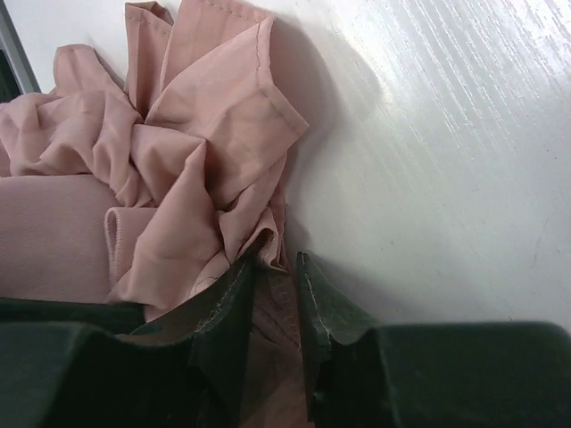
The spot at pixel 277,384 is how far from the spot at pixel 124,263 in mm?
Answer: Approximately 79 mm.
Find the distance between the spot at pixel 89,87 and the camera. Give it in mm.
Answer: Approximately 202 mm.
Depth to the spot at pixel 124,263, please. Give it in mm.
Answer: Approximately 142 mm.
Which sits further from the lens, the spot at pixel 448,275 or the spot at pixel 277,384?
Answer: The spot at pixel 277,384.
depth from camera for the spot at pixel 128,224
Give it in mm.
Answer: Approximately 144 mm.
